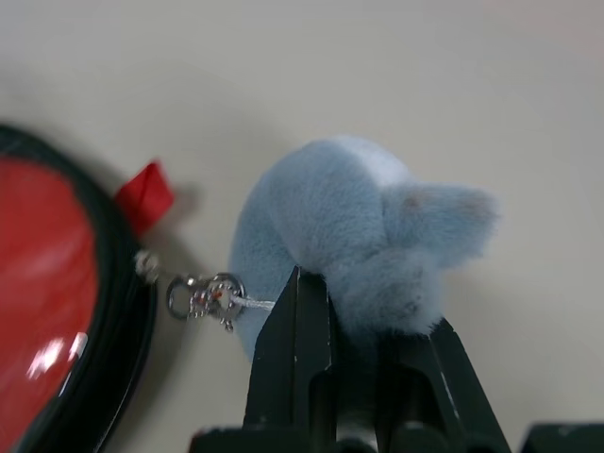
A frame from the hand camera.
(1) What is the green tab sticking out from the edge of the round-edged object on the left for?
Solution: The tab there is red, not green, and I can't tell for sure what it's for.
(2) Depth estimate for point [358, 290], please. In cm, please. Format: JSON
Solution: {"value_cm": 7}
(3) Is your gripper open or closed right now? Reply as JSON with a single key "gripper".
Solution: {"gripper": "open"}
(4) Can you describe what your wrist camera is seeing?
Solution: A fluffy, pale blue plush item sits by the dark fingers of my gripper, on a plain, light surface. A metal clasp and ring link it to a shiny red object with black edging on the left, which is only partly in view.
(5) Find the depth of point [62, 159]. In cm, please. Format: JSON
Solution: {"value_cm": 17}
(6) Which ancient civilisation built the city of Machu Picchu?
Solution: The Inca
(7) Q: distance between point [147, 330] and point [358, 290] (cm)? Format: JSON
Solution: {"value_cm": 11}
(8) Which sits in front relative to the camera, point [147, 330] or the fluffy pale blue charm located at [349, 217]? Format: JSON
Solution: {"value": "fluffy pale blue charm located at [349, 217]"}
